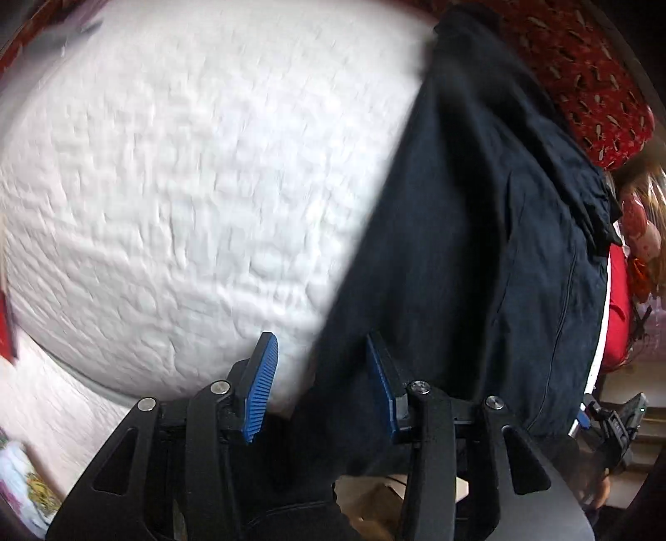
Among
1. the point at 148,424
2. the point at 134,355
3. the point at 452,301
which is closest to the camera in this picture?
the point at 148,424

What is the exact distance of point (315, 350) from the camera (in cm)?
12.0

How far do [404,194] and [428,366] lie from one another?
9.6cm

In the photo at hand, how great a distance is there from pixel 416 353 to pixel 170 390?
0.429 feet

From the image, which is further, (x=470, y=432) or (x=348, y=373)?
(x=348, y=373)

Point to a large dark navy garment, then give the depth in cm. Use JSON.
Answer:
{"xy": [478, 232], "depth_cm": 13.7}

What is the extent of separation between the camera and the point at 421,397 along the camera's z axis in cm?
6.9

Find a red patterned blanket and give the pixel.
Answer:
[583, 83]

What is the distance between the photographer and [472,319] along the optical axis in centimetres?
13.3

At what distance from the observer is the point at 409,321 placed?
0.411ft

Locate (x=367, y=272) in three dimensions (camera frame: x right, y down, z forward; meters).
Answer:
(0.020, 0.000, 0.124)

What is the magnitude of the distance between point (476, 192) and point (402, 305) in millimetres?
89

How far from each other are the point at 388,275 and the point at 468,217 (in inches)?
2.70

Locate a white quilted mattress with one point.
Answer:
[187, 187]

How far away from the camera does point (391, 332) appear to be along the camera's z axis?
0.403ft

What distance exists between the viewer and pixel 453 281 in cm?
13.4

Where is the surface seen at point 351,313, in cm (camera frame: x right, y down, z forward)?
(1.2, 2.0, 12.1)

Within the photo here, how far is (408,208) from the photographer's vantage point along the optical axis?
13.0 cm

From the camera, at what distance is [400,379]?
81 millimetres

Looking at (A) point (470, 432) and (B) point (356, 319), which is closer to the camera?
(A) point (470, 432)
